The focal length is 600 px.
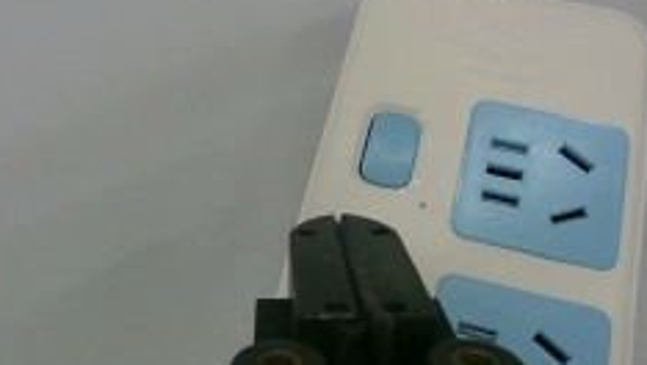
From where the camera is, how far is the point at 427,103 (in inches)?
5.54

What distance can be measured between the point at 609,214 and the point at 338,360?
8.0 cm

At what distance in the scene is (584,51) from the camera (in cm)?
14.6

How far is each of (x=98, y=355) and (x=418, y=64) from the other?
106mm

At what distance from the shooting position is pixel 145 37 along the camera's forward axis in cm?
18.6

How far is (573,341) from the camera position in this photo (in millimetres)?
118

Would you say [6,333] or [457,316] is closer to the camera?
[457,316]

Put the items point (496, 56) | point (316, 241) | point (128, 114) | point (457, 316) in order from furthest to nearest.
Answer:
point (128, 114) > point (496, 56) > point (457, 316) > point (316, 241)

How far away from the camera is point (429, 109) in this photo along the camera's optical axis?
0.459 feet

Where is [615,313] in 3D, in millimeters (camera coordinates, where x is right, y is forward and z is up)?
(58, 121, -26)

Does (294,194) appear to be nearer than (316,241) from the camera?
No

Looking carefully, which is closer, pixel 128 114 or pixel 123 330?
pixel 123 330

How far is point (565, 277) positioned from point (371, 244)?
0.051 m

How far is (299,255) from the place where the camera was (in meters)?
0.092

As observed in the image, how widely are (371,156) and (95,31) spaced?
0.105m

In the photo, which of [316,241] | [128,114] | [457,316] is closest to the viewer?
[316,241]

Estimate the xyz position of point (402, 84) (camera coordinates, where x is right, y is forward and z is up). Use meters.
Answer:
(0.018, 0.143, 0.023)

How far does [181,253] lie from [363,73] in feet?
0.217

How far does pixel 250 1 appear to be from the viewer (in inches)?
7.53

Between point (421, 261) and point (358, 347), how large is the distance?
51 mm

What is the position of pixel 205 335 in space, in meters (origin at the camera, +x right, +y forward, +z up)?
(-0.030, 0.148, -0.039)

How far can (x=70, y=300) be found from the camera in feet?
0.498

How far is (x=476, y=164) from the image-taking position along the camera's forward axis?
0.439 ft
